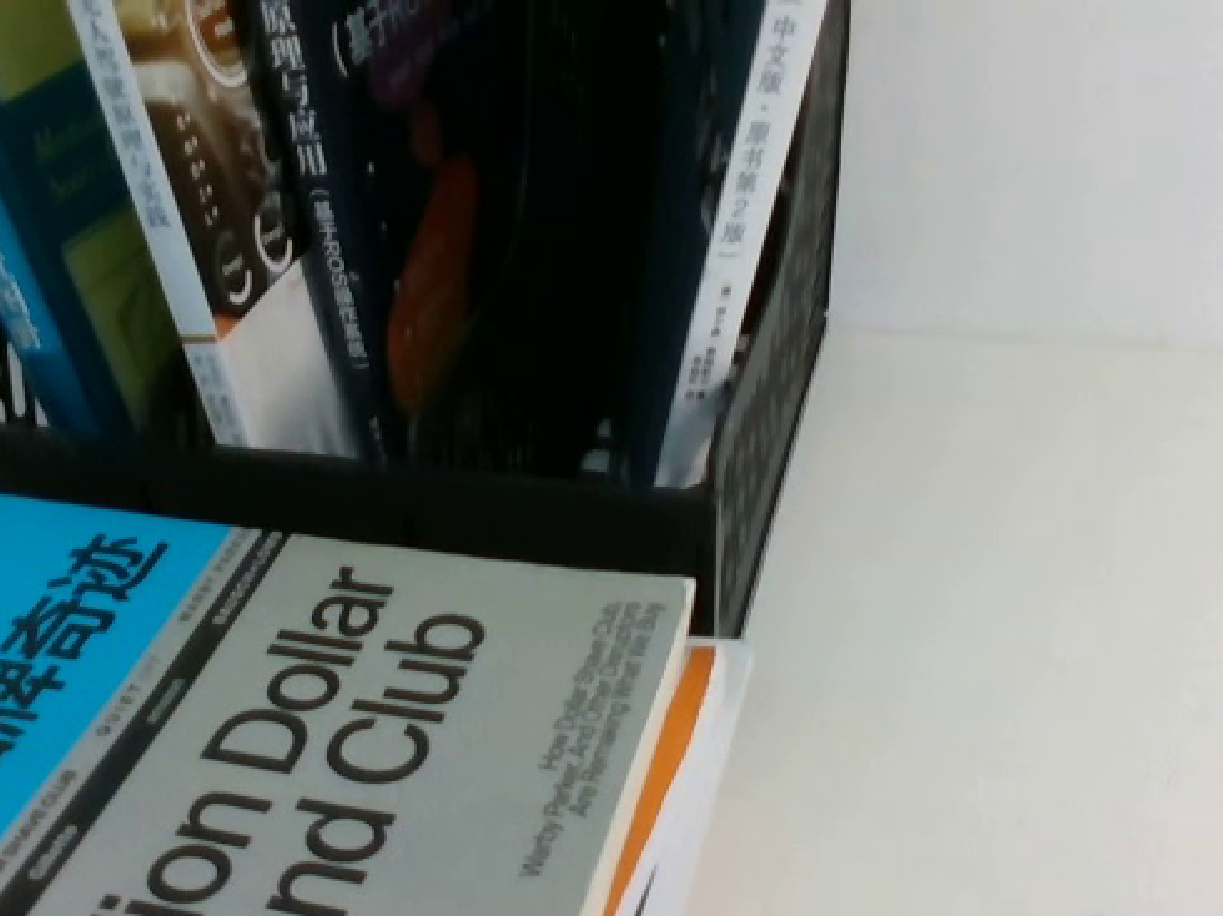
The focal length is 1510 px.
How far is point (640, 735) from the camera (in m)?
0.331
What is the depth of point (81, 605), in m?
0.389
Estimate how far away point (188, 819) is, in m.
0.325
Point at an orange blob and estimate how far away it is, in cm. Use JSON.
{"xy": [445, 238], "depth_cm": 52.2}
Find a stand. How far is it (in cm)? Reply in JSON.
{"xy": [285, 487], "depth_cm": 40.1}
